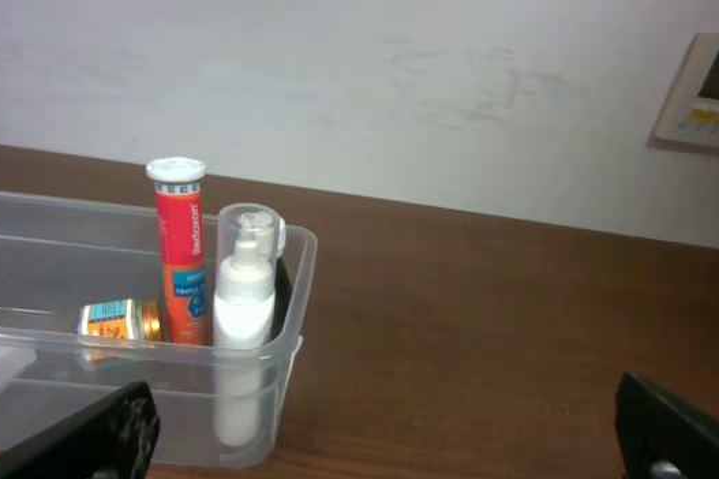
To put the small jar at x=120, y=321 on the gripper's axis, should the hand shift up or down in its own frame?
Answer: down
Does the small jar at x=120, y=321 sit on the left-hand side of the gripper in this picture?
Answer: yep
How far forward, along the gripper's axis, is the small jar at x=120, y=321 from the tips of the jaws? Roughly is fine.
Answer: 0.17 m
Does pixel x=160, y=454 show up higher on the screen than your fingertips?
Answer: nope
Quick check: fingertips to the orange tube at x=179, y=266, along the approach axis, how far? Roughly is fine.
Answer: 0.19 m
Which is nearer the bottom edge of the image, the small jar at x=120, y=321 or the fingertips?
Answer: the fingertips
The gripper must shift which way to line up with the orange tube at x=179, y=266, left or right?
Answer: left
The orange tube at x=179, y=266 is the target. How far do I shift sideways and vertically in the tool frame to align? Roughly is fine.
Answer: left: 0.13 m; down: 0.06 m
